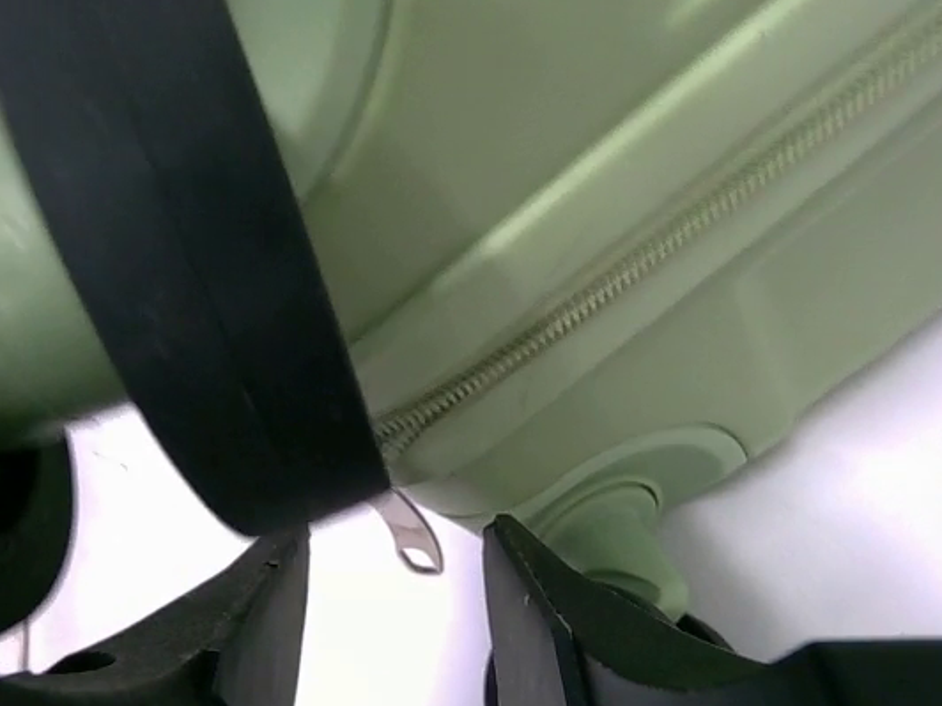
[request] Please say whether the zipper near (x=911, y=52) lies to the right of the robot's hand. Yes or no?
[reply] Yes.
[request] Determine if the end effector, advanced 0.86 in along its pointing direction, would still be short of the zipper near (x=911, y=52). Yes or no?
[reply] Yes.
